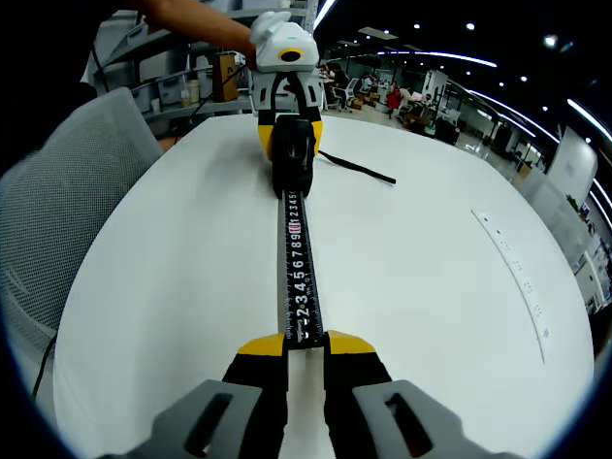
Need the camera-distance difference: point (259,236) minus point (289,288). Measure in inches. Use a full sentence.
The depth of point (259,236) exceeds that of point (289,288) by 1.9 inches.
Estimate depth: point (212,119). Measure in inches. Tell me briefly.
The camera is separated from point (212,119) by 19.9 inches.
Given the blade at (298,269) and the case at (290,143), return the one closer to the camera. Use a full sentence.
Of the blade at (298,269) and the case at (290,143), the lower depth value goes to the blade.
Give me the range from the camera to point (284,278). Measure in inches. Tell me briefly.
Measured from the camera, point (284,278) is 5.9 inches away.
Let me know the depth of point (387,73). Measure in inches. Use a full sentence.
As far as I can tell, point (387,73) is 162.0 inches from the camera.
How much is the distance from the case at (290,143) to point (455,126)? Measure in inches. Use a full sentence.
The distance of the case at (290,143) from point (455,126) is about 216.0 inches.
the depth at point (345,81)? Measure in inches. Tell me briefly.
Point (345,81) lies at roughly 143.5 inches from the camera.
